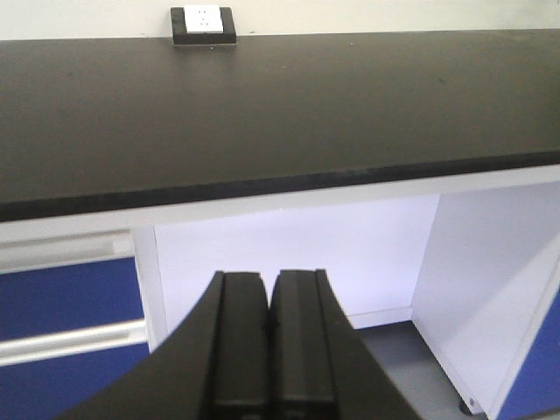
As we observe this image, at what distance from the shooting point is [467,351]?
102.9 cm

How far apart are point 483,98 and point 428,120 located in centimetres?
16.3

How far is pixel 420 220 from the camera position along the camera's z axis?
1095 millimetres

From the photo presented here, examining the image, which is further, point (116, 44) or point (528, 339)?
point (116, 44)

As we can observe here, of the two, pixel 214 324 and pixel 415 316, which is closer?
pixel 214 324

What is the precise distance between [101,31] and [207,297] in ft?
3.584

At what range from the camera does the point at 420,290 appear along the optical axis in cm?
120.6

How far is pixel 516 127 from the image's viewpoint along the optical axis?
638 millimetres

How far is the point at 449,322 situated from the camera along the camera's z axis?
3.584ft

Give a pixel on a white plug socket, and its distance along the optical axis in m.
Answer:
(204,25), 1.025 m

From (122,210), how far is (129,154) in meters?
0.089

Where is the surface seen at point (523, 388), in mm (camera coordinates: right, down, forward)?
(534, 418, 910)

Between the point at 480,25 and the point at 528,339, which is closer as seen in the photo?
the point at 528,339

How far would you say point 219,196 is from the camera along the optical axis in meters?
0.487

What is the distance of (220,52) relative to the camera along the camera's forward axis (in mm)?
973

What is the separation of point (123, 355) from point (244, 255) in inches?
17.68

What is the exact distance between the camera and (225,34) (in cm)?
102.7

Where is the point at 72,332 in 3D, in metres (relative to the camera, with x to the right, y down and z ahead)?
(-0.257, 0.186, 0.567)
